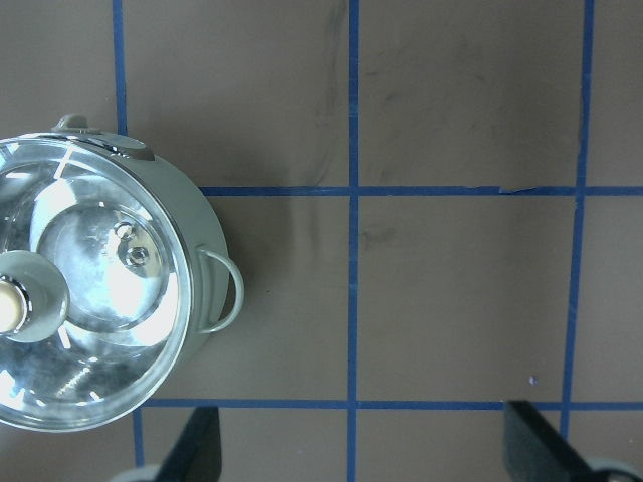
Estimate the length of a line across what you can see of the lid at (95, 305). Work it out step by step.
Actual size ≈ 23.0 cm
Edges: (95, 146), (95, 426)
Size in pixels = 426 - 146 = 280 px
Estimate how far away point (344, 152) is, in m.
0.486
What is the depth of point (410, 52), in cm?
47.2
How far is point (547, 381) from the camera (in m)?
0.512
